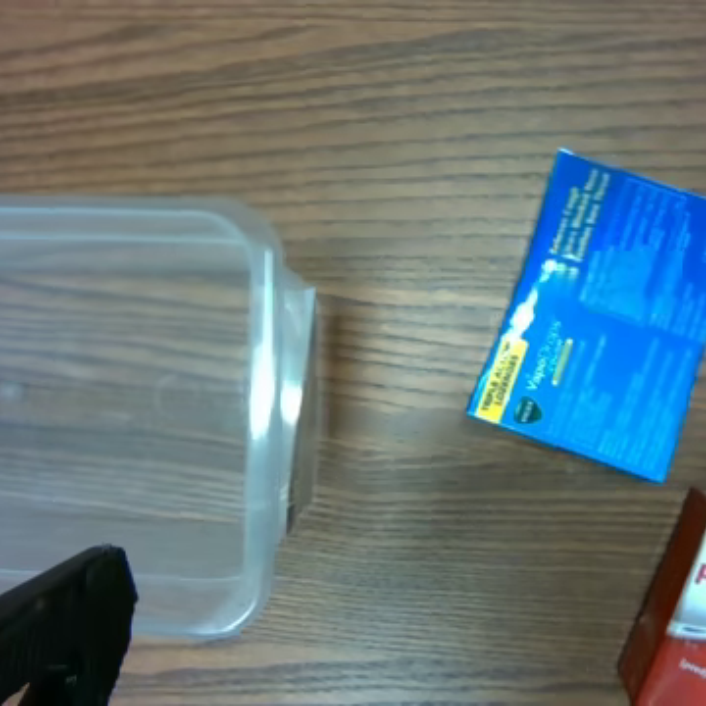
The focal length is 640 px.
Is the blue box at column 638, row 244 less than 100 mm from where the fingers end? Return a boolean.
False

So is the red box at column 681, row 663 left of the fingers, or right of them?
Right.

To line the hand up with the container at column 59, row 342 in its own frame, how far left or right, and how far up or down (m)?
Left 0.174 m, down 0.050 m.

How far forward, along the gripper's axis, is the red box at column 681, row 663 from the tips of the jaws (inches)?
3.9 in.

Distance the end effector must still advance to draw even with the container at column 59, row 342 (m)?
0.201 m.

